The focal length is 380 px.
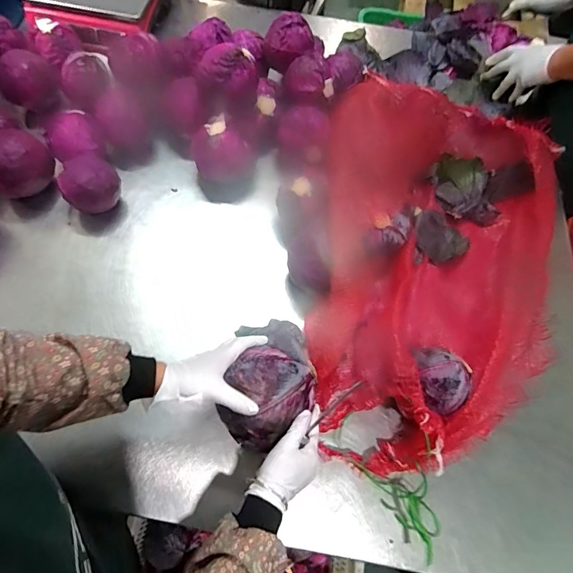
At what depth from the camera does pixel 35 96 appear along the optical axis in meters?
0.827

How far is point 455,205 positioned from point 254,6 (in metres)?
0.845

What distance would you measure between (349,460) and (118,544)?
1.418ft

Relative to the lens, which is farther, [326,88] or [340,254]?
[326,88]

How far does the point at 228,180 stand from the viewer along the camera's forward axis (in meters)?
0.816

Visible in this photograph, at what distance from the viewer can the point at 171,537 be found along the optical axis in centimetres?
104.9

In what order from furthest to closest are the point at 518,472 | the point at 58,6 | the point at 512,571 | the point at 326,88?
the point at 58,6, the point at 326,88, the point at 518,472, the point at 512,571

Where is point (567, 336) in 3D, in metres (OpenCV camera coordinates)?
(0.524, 0.095, 0.765)

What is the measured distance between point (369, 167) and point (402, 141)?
0.110 m

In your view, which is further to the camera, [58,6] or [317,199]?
[58,6]

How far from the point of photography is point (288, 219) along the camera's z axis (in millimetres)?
726

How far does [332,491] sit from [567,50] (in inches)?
38.81

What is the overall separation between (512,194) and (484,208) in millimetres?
56

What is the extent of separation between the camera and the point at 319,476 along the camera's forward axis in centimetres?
62.1

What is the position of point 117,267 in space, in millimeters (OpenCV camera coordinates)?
(-330, -38, 724)

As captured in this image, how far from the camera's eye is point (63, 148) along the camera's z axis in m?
0.744

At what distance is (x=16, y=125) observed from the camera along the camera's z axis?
0.756 meters

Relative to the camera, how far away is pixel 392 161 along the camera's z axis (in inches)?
31.48

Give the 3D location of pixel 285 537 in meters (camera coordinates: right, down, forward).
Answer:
(-0.003, 0.380, 0.579)

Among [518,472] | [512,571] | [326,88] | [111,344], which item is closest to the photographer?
[111,344]

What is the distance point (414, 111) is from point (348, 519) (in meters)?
0.783

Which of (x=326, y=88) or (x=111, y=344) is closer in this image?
(x=111, y=344)

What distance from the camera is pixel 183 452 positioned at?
613 mm
